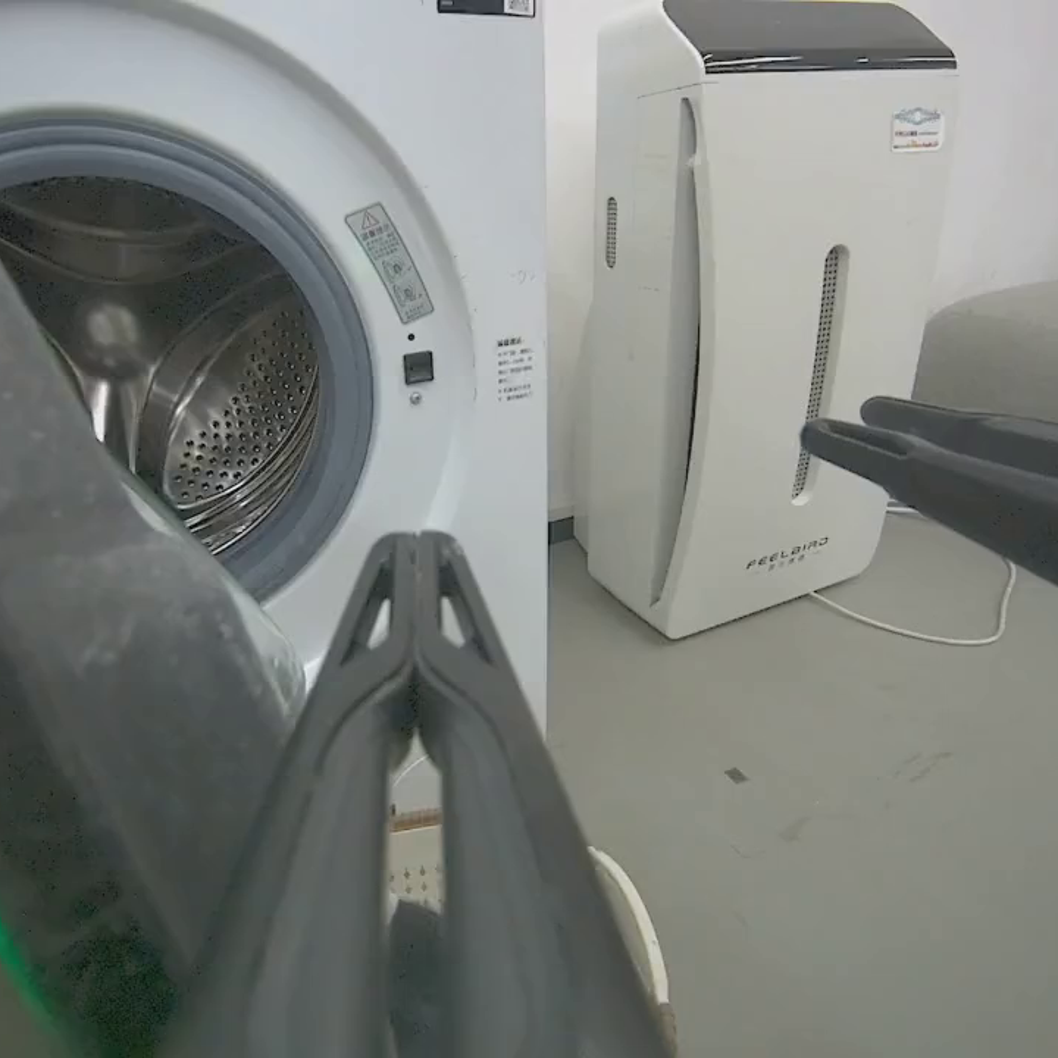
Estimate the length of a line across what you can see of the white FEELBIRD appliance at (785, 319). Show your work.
True size ~ 41.3 cm
Edge pixels: (590, 310), (923, 327)
Size in pixels = sqrt((923 - 590)**2 + (327 - 310)**2) = 333 px
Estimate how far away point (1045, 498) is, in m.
0.16
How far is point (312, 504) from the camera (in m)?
0.52
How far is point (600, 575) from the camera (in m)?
1.11
